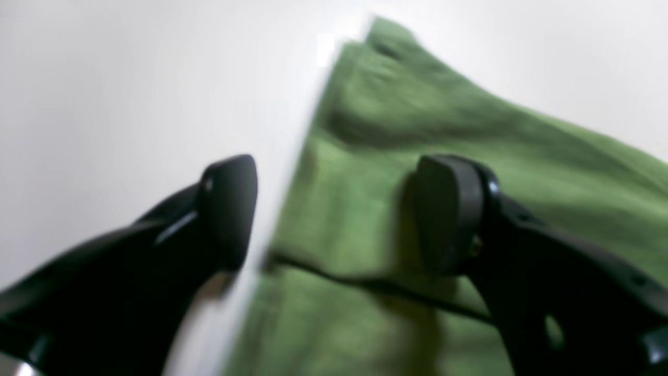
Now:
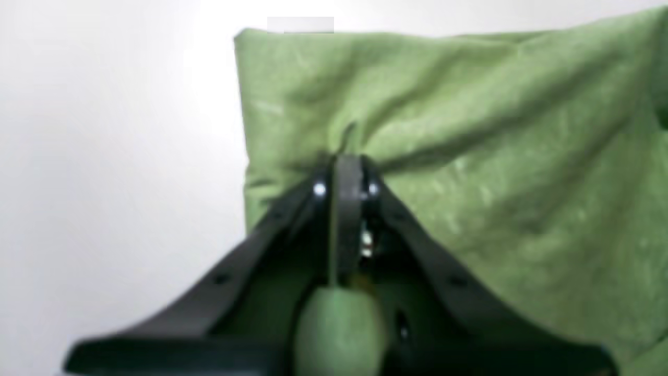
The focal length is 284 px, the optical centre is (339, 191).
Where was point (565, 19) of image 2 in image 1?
out of view
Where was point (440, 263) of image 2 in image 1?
on the gripper
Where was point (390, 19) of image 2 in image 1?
out of view
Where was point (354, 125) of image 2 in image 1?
out of view
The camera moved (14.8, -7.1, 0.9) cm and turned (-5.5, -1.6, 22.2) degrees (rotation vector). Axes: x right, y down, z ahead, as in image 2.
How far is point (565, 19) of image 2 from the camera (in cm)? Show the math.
In image 1: out of view, so can't triangulate
Depth ≈ 13.6 cm
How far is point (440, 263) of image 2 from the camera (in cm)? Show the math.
In image 1: it moves with the camera, so can't triangulate
Depth ≈ 6.9 cm
